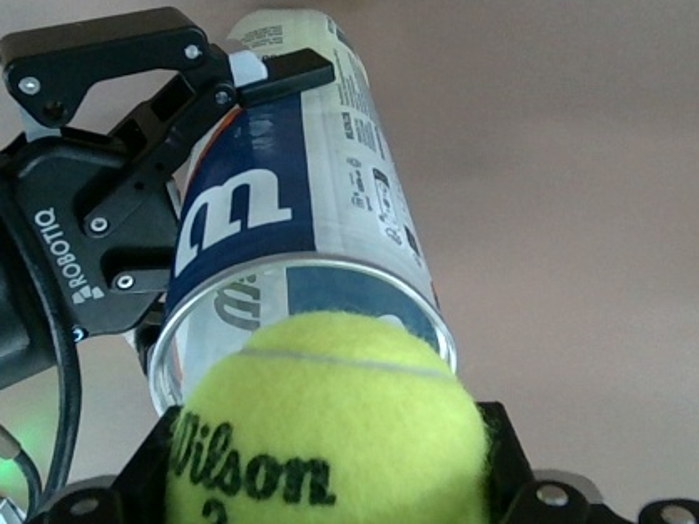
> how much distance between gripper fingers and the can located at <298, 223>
5.3cm
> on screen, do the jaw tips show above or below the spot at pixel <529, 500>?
Above
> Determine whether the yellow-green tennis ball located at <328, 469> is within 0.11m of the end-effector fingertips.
Yes
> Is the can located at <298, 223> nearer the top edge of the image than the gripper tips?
Yes
